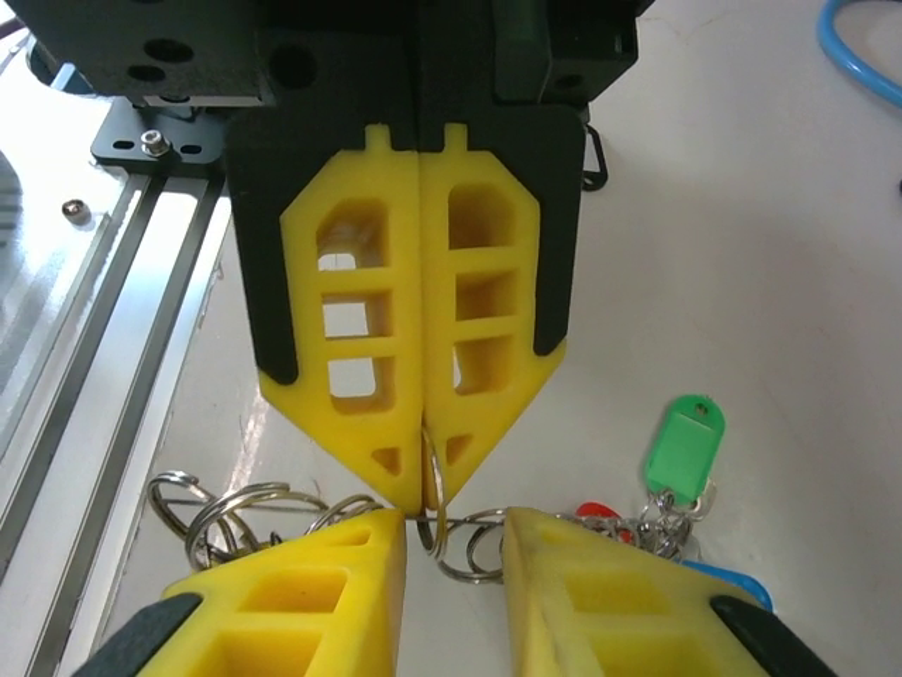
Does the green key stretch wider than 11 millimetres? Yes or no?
yes
